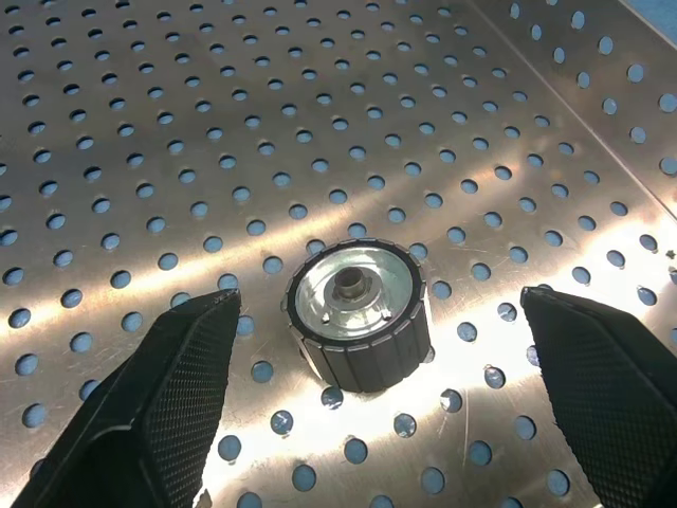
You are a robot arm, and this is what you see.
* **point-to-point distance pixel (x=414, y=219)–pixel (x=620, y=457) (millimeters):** 124
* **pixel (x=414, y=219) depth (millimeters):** 180
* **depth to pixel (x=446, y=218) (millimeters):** 180
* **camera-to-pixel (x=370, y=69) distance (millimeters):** 221
